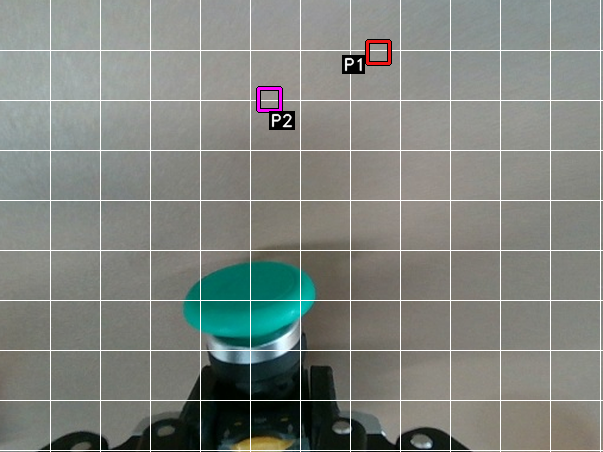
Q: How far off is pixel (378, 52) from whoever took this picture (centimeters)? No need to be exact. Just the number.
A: 14
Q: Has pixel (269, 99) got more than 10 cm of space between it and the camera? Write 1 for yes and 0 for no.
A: 1
